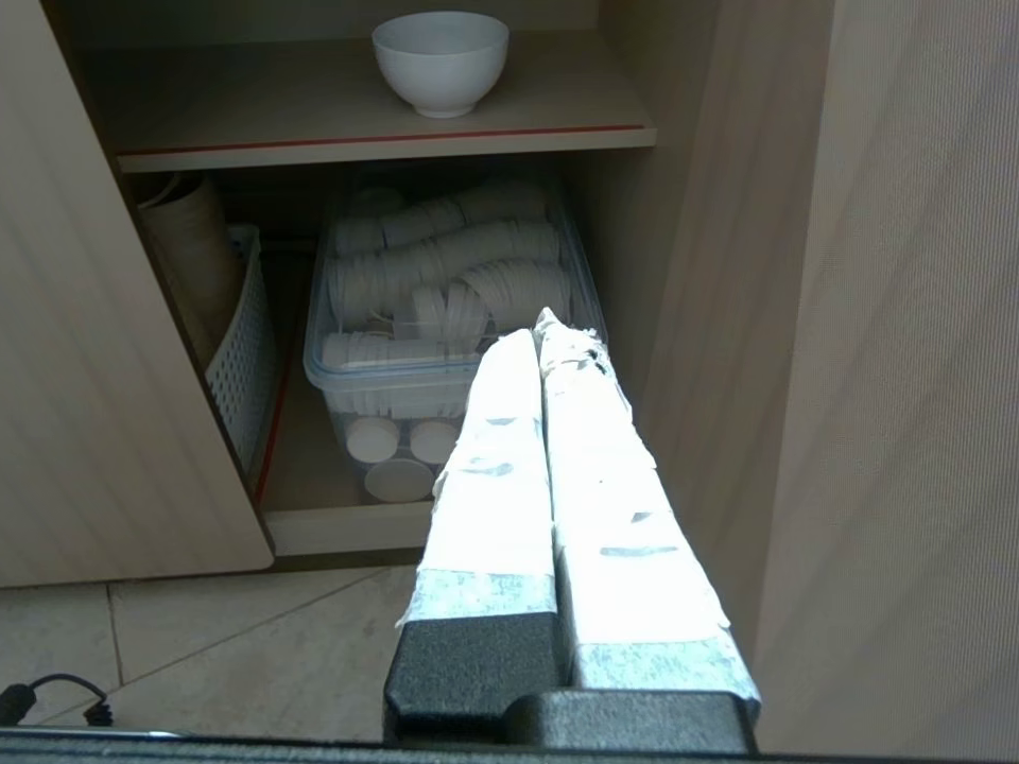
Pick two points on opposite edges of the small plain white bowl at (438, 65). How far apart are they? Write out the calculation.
True size: about 10.3 cm
Edge pixels: (379, 65), (503, 65)
Apparent size = 503 - 379 = 124 px
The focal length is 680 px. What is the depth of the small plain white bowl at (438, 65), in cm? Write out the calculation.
Depth = focal length * true size / apparent size = 680 * 10.3 / 124 = 56.5 cm
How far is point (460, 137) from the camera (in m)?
0.567
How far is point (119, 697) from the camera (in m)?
0.737
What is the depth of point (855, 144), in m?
0.312
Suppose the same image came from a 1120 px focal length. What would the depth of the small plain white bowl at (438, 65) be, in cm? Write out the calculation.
Depth = focal length * true size / apparent size = 1120 * 10.3 / 124 = 93.0 cm
